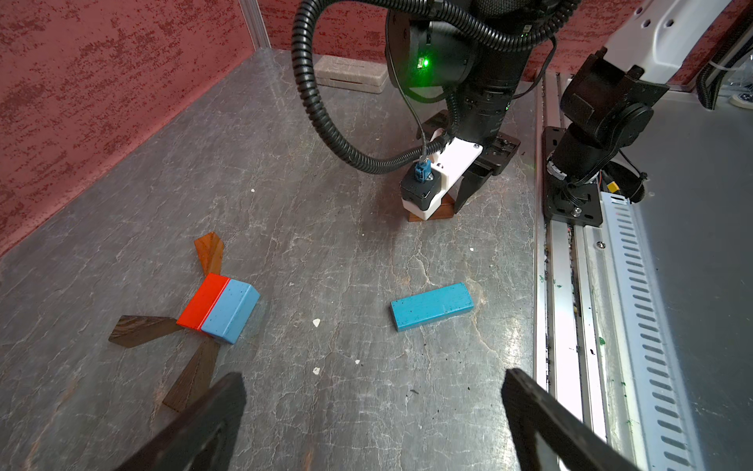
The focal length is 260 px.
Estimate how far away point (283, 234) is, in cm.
37.8
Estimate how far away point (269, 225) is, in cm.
38.9
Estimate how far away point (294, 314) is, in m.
0.314
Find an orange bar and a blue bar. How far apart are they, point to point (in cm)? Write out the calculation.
Orange bar: at (191, 319), depth ≈ 28.5 cm
Blue bar: at (448, 301), depth ≈ 30.0 cm
Difference in the image plane ≈ 28.1 cm
Depth difference = 30.0 − 28.5 = 1.5 cm
Total distance = √(difference in the image plane² + depth difference²) = √(28.1² + 1.5²) = 28.1 cm
